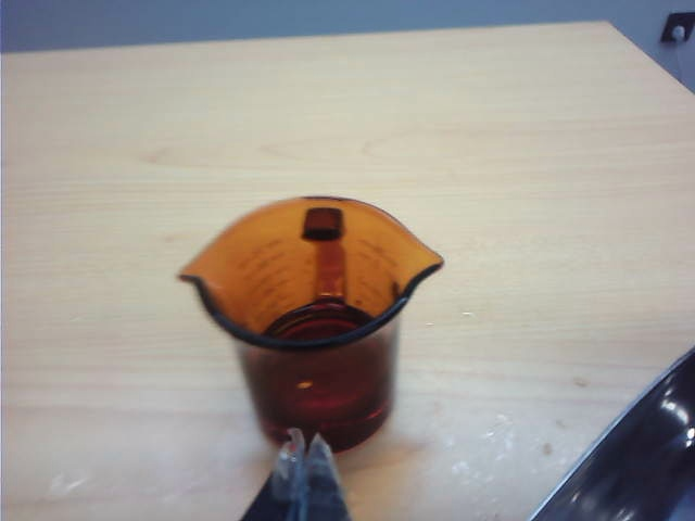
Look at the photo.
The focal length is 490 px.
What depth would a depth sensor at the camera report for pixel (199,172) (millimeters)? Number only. 283
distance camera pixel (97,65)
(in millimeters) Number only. 411
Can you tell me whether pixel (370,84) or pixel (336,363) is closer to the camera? pixel (336,363)
